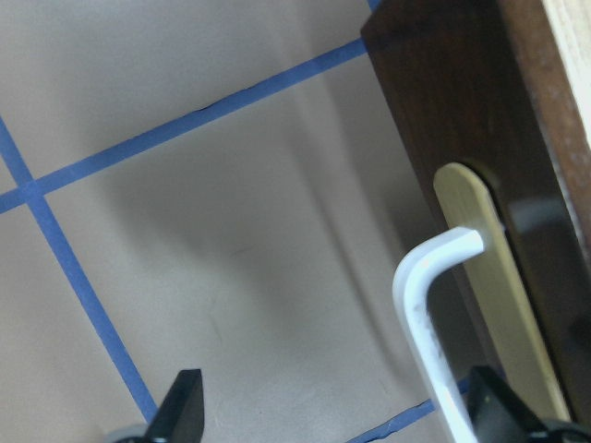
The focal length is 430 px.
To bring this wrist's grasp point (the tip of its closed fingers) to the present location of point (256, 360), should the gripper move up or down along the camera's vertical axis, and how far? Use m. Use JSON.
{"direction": "down", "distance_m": 0.032}

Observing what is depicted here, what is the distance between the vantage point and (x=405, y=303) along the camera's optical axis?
15.3cm

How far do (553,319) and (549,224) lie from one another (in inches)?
1.37

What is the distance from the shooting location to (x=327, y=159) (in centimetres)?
27.8

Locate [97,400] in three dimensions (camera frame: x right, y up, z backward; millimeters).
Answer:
(-125, -110, -266)

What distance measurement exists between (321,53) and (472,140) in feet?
0.528

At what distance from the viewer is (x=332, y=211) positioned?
28.1 cm

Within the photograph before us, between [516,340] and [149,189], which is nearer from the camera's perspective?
[516,340]

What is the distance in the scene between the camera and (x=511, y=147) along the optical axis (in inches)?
4.78

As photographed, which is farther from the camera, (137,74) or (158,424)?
(137,74)

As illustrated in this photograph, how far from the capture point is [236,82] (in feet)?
0.870

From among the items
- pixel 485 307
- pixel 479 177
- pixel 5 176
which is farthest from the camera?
pixel 5 176

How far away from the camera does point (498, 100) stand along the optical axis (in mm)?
119

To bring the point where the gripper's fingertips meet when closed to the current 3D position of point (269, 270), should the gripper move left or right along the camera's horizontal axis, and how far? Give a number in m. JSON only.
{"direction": "left", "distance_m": 0.031}

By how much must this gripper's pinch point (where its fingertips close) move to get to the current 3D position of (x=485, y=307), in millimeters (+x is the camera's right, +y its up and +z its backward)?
(63, 23, -12)

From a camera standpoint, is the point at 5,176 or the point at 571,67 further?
the point at 5,176

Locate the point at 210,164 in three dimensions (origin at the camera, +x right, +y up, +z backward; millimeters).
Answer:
(-55, 36, -266)

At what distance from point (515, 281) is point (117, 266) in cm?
21.9

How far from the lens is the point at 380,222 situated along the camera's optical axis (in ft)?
0.940

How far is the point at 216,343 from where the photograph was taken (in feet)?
0.902

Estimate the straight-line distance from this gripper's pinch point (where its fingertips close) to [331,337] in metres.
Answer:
0.128

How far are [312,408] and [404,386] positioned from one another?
65 mm

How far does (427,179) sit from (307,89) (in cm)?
11.9

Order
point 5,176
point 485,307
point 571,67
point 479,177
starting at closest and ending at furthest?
point 571,67
point 479,177
point 485,307
point 5,176

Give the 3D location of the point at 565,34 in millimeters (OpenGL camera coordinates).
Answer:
(67, 47, -107)

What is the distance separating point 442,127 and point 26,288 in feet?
0.812

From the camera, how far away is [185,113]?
262 mm
